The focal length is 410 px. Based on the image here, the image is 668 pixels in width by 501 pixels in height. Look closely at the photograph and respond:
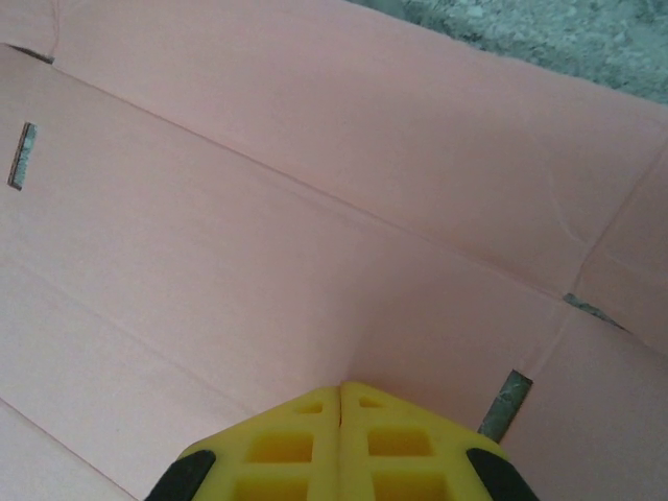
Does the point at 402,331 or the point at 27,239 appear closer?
the point at 402,331

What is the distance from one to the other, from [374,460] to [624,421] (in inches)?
2.24

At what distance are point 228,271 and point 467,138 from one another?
2.56 inches

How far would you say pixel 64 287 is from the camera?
119 mm

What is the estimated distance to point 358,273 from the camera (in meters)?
0.10

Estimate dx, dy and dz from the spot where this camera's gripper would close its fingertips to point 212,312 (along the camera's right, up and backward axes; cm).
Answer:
(-3.3, 1.9, -1.2)

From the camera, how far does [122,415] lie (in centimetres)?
11.6

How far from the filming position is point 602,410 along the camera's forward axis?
83mm

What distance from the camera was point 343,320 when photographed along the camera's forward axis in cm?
9.6

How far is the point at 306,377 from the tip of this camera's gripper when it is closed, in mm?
11

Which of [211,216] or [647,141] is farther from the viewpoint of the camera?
[211,216]

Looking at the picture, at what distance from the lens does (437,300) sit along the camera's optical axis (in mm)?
90

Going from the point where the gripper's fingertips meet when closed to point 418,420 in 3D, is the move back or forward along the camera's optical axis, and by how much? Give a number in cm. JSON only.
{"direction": "back", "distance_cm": 2.0}

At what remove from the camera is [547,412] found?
86mm

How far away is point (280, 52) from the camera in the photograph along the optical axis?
0.10m

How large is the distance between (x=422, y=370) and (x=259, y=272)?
0.04 meters

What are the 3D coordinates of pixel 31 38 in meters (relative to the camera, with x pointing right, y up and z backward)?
(-0.088, 0.062, -0.117)

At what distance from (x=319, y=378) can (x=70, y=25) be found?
0.388 ft

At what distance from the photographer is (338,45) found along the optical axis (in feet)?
0.30

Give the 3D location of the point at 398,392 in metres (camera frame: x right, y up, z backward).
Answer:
(0.014, -0.032, -0.093)

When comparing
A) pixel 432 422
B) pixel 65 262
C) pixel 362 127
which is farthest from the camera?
pixel 65 262

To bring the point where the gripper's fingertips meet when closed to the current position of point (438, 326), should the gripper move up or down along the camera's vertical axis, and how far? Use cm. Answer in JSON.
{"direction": "up", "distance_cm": 1.9}

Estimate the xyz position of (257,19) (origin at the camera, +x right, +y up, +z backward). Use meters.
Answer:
(-0.019, 0.056, -0.098)

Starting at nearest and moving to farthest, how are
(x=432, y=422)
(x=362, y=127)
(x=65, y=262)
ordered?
(x=432, y=422) < (x=362, y=127) < (x=65, y=262)

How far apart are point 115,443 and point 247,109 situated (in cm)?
10.1
